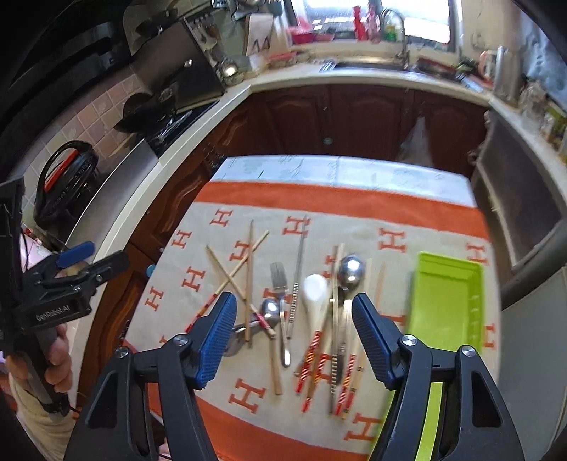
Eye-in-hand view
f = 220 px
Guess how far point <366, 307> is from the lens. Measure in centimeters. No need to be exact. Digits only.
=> 10
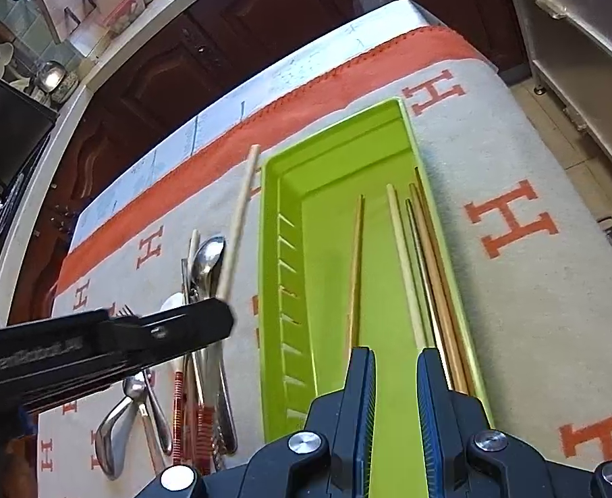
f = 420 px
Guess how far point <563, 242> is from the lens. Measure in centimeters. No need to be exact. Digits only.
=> 20
